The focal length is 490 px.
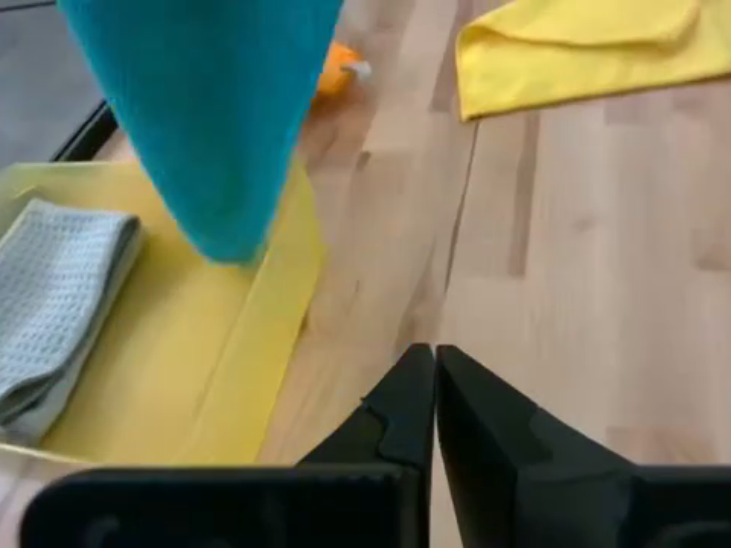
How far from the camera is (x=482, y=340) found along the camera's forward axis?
26.5 centimetres

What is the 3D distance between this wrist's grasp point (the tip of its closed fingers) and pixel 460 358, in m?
0.01

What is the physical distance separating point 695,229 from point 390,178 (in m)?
0.20

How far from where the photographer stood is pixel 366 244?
327 mm

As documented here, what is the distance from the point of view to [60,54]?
2.99 meters

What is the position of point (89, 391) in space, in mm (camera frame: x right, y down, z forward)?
(-171, 73, 312)

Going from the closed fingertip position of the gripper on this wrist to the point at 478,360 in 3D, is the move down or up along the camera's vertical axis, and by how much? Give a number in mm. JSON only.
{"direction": "down", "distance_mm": 25}

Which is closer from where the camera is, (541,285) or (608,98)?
(541,285)

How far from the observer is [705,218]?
0.27m

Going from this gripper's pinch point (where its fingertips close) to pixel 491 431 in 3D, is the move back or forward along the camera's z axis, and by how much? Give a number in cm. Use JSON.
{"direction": "back", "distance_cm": 4.3}

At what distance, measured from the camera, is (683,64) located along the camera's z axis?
13.56 inches

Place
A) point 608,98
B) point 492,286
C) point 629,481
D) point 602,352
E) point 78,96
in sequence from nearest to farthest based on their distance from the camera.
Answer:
point 629,481, point 602,352, point 492,286, point 608,98, point 78,96

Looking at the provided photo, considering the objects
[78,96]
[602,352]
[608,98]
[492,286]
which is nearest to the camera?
[602,352]

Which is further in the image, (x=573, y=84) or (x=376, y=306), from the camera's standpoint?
(x=573, y=84)

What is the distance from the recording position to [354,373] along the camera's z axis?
0.27 meters

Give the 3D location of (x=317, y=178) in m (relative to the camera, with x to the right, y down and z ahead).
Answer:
(-0.036, -0.072, 0.377)

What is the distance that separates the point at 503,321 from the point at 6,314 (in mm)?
318

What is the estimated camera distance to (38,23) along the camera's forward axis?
336.9 centimetres

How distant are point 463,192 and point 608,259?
0.338ft

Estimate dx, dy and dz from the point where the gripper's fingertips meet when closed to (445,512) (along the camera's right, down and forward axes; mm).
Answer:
(21, 88, 112)

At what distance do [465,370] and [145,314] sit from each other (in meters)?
0.30

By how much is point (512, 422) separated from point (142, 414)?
0.909 ft

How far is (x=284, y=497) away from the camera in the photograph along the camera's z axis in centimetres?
3.5

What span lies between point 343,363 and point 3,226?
0.909ft

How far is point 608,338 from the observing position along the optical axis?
0.25 metres

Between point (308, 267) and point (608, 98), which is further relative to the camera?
point (608, 98)

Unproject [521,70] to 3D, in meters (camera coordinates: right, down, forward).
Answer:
(0.124, -0.162, 0.387)
